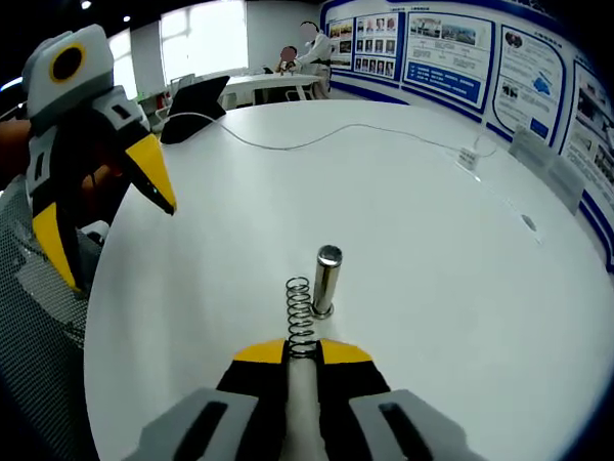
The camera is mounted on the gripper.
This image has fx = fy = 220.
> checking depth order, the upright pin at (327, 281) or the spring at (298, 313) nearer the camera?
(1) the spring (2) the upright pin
2
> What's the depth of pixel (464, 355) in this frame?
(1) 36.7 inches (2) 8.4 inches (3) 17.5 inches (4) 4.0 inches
4
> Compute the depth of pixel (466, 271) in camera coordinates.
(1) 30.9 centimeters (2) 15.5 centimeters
2
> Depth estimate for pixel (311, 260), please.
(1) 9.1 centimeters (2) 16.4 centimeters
2
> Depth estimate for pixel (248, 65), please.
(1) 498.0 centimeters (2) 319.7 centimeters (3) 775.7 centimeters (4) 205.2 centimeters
2
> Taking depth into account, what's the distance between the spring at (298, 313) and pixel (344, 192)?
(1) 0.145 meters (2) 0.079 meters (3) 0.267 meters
1
